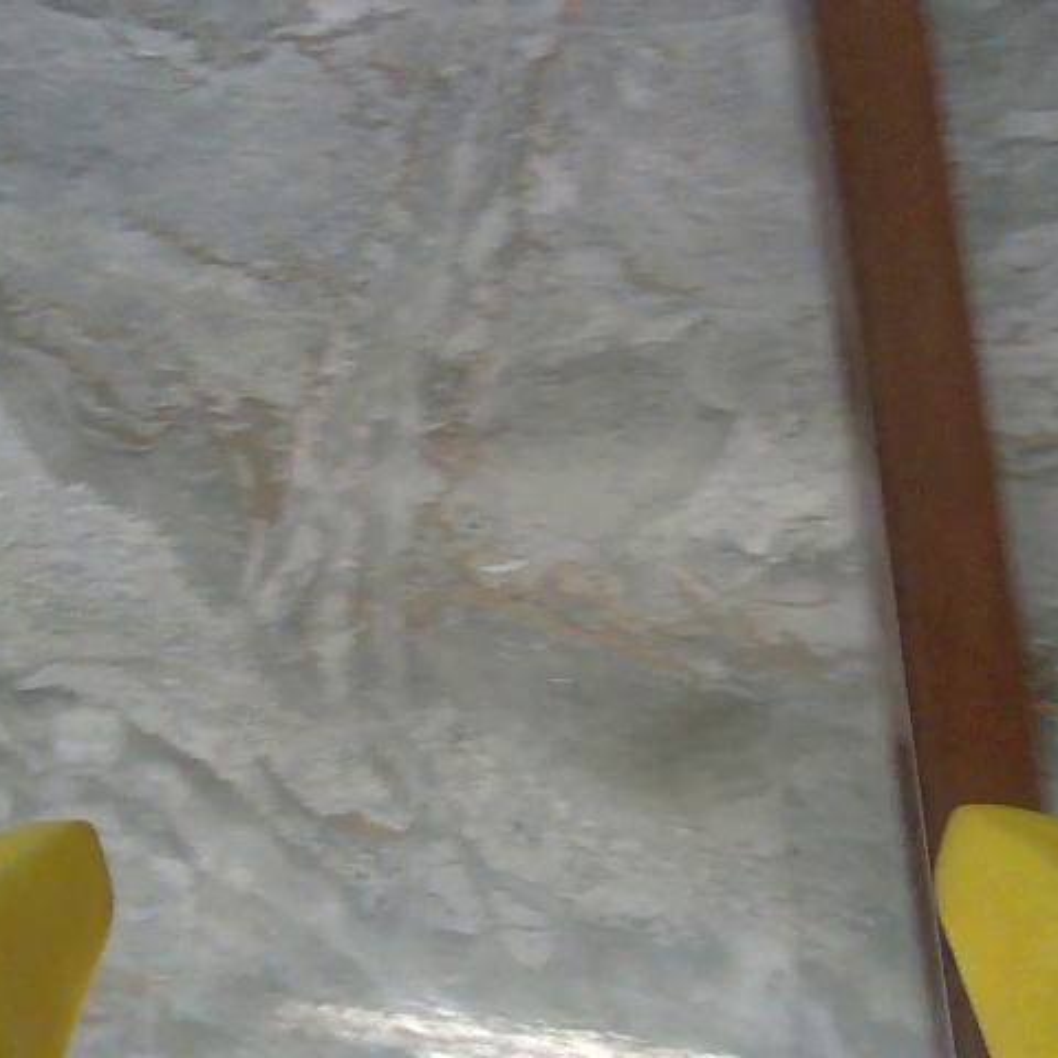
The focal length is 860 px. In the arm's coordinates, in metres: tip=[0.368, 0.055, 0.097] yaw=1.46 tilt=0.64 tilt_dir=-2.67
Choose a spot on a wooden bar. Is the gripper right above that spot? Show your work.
Wooden bar: at (964, 728)
Where the gripper would land: (678, 741)
Error right in the picture: about 0.050 m
Error up in the picture: about 0.004 m
Picture right, in the arm's axes = (cos(yaw), sin(yaw)) = (cos(1.46), sin(1.46)) = (0.111, 0.994)
Picture up, in the arm's axes = (-sin(yaw), cos(yaw)) = (-0.994, 0.111)
Move = error right * picture right + error up * picture up = 0.050 * (0.111, 0.994) + 0.004 * (-0.994, 0.111) = (0.002, 0.050) m
Goal = tip + move = (0.368, 0.055) + (0.002, 0.050) = (0.370, 0.105) m
Distance to move = sqrt(0.002^2 + 0.050^2) = 0.050 m
Lined up (within 0.02 m)? 0.050 >= 0.02, so no
